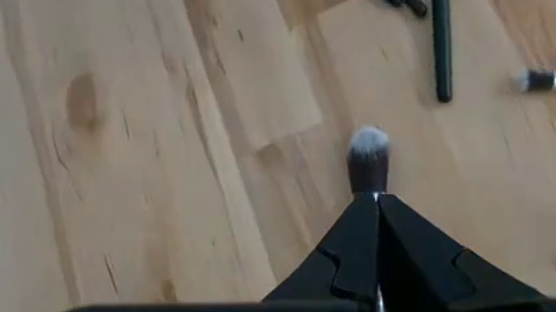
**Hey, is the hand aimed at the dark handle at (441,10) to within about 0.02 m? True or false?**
False

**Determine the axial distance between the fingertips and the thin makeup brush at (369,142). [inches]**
2.9

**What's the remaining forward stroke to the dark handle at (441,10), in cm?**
10.1

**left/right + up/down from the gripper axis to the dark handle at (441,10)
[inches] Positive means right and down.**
(1.3, -1.6)

